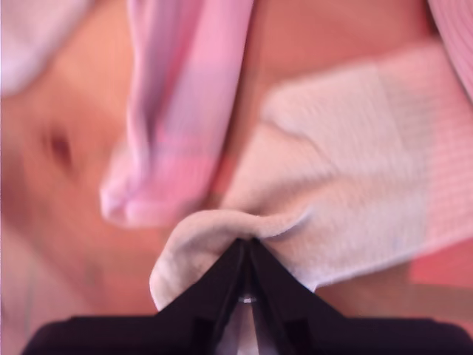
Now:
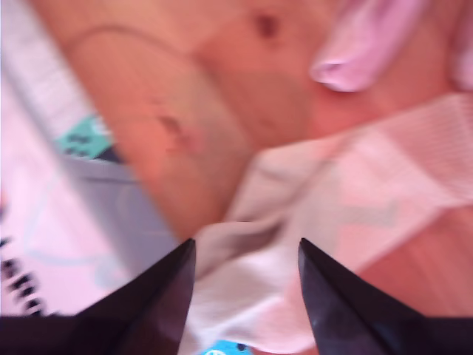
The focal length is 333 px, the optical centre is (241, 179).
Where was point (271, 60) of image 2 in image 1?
[69, 181]
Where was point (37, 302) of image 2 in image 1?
out of view
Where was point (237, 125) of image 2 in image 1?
[51, 283]
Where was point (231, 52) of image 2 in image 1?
[21, 183]
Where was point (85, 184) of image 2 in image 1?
out of view
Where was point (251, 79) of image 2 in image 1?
[52, 214]
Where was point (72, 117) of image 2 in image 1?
out of view
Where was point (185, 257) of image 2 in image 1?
on the gripper
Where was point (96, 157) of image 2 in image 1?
out of view
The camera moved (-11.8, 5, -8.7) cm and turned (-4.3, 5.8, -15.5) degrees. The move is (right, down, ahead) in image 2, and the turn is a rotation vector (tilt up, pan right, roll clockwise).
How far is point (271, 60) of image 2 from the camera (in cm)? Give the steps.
Match in image 1: (69, 181)
Lens distortion: small
Corrected for the turn = (69, 181) rotated by (4.3, -5.8, 15.5) degrees = (32, 102)
Parallax in x = 32 − 271 = -239 px
Pixels from centre = 32 − 241 = -209 px
Depth = (focal length × move right − pixels from centre × move ahead) / parallax = (333 × (-11.8) − (-209) × (-8.7)) / (-239) = (-3929.4 − 1818.3) / (-239) = -5747.7 / (-239) = 24.0 cm
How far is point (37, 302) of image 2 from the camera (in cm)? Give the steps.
Match in image 1: out of view, so can't triangulate
Depth ≈ 24.7 cm
